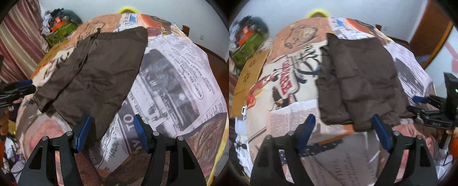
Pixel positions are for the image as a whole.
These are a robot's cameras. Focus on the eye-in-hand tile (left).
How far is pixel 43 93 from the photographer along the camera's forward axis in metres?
0.146

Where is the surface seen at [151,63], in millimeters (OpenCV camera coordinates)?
(80, -64, 157)

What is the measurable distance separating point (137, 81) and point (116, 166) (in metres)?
0.142

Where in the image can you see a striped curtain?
(17,42)

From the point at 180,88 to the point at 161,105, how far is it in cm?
4.7

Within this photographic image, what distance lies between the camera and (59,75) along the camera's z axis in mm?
181

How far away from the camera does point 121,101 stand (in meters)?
0.141

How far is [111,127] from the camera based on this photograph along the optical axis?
120 millimetres

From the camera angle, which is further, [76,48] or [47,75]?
[47,75]

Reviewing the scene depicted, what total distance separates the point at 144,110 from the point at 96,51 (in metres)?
0.178

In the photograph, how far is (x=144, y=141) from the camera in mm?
71

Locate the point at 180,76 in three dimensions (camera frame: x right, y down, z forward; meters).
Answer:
(0.123, -0.035, 0.121)

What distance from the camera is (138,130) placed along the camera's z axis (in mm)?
91

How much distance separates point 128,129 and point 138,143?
0.077ft

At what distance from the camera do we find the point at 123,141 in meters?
0.106

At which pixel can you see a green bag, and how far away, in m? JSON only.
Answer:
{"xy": [61, 31], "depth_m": 0.990}

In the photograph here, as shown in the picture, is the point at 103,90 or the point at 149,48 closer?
the point at 103,90

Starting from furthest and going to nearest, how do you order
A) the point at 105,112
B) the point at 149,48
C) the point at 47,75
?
the point at 47,75
the point at 149,48
the point at 105,112

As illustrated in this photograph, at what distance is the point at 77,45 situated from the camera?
24.4 cm
